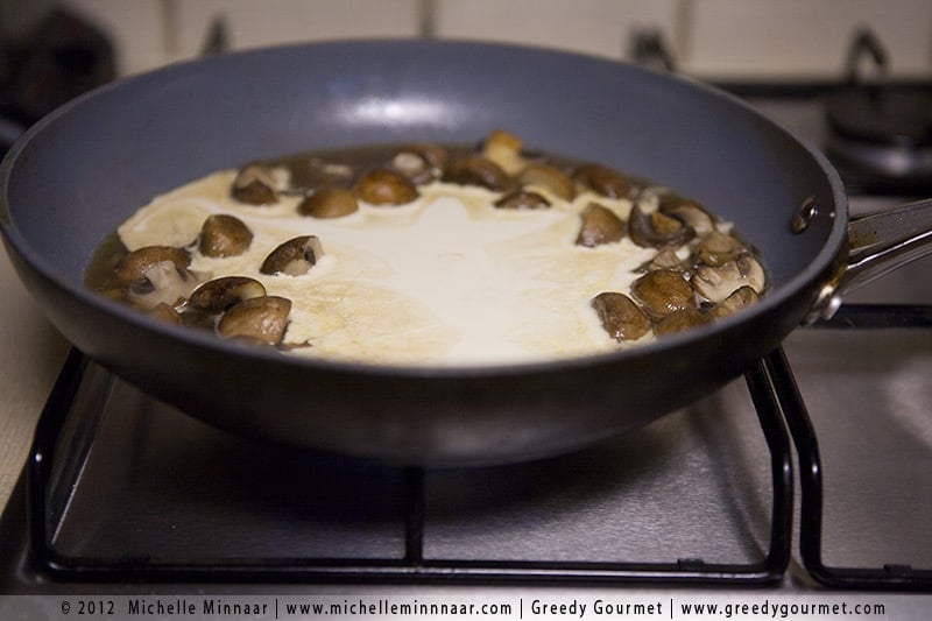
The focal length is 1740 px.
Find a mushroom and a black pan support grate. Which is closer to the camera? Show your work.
Mushroom: pixel (224, 294), depth ≈ 62.0 cm
Black pan support grate: pixel (411, 566), depth ≈ 55.3 cm
Compare the depths: 55.3 < 62.0
Closer to the camera: black pan support grate
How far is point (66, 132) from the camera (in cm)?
67.3
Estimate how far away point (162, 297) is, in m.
0.629
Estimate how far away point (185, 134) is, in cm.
73.8
